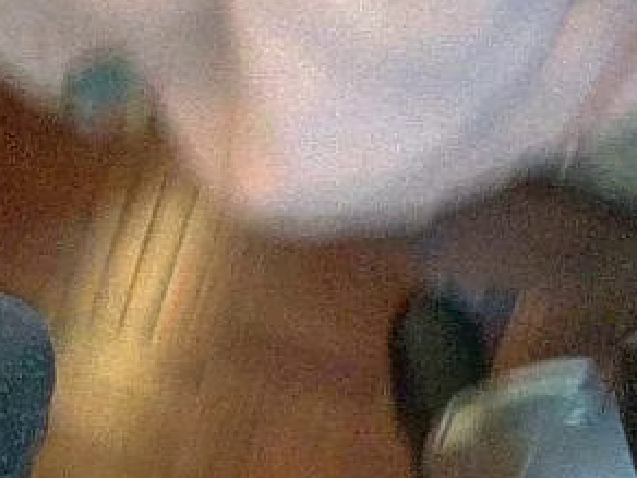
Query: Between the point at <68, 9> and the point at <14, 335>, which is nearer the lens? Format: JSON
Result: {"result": "point at <14, 335>"}
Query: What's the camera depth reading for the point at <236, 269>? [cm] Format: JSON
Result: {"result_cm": 66}
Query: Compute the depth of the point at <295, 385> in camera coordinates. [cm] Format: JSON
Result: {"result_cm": 66}
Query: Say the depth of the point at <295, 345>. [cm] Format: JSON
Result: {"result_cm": 66}
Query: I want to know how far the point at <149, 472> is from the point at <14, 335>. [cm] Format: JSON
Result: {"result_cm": 61}
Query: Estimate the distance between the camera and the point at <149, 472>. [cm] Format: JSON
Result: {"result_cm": 67}
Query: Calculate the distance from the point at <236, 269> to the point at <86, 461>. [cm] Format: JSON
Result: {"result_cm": 19}
